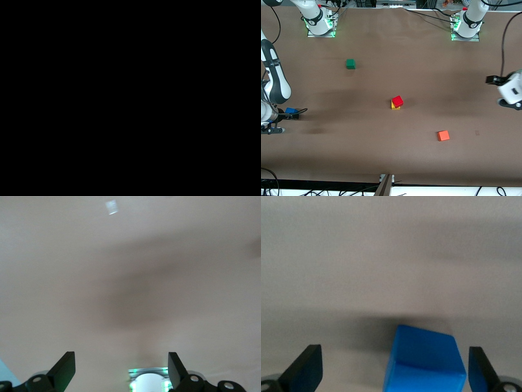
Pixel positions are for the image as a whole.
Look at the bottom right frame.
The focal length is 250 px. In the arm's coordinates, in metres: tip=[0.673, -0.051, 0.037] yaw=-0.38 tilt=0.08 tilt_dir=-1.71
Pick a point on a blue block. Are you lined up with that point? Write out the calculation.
Blue block: at (422, 373)
Going straight down, the gripper lands at: (398, 350)
Error right in the image ~ 0.015 m
Error up in the image ~ -0.011 m
Image right, in the arm's axes = (cos(yaw), sin(yaw)) = (cos(-0.38), sin(-0.38)) = (0.929, -0.371)
Image up, in the arm's axes = (-sin(yaw), cos(yaw)) = (0.371, 0.929)
Move = error right * image right + error up * image up = 0.015 * (0.929, -0.371) + (-0.011) * (0.371, 0.929) = (0.010, -0.016) m
Goal = tip + move = (0.673, -0.051) + (0.010, -0.016) = (0.683, -0.067) m
Length of the move = sqrt(0.010**2 + (-0.016)**2) = 0.019 m
Lined up (within 0.02 m)? 0.019 < 0.02, so yes
